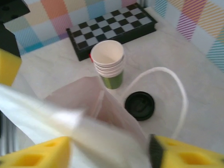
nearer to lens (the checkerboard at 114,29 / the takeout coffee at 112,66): takeout coffee
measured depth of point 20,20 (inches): 24.7
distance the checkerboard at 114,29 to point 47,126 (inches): 23.6
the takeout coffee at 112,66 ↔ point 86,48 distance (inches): 9.5
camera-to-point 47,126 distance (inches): 4.0
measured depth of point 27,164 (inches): 2.8
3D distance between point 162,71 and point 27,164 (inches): 21.1
